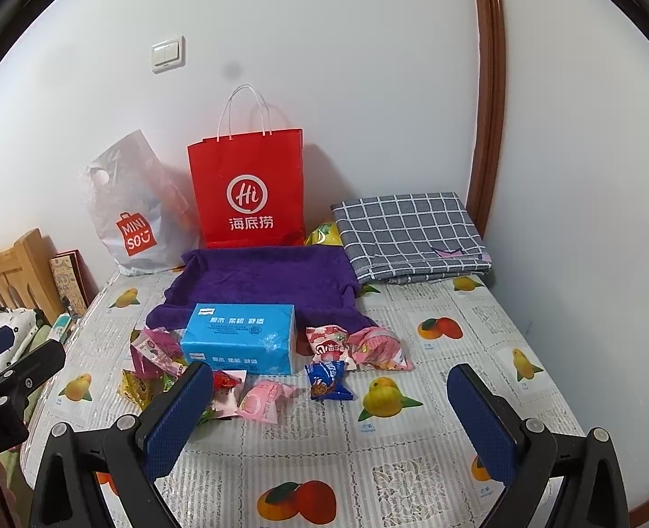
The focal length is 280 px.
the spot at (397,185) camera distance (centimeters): 67.2
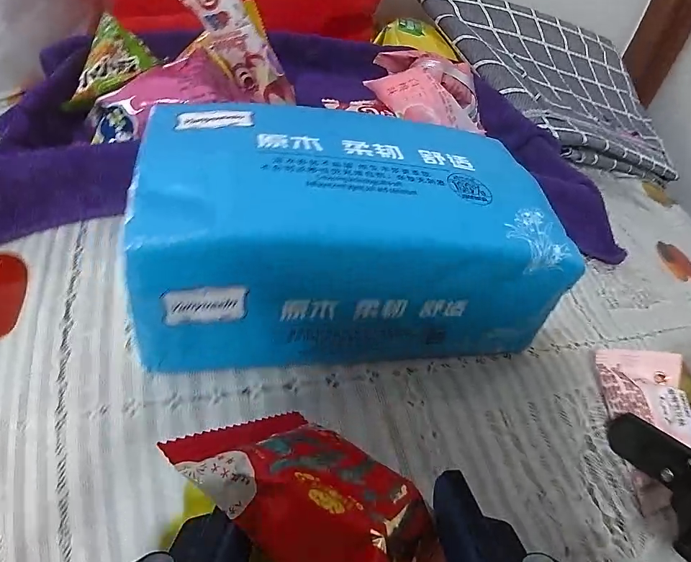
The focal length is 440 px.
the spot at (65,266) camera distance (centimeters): 16.0
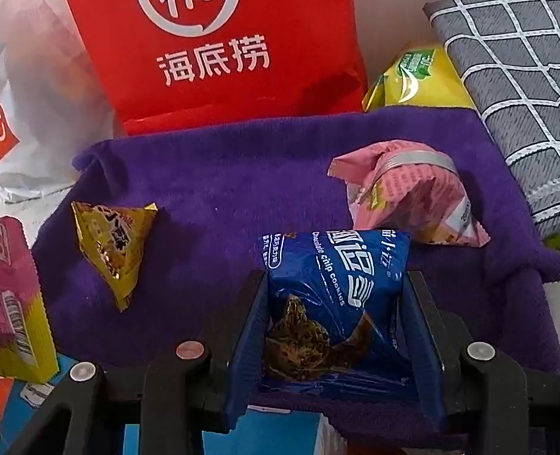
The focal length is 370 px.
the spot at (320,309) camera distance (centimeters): 10.5
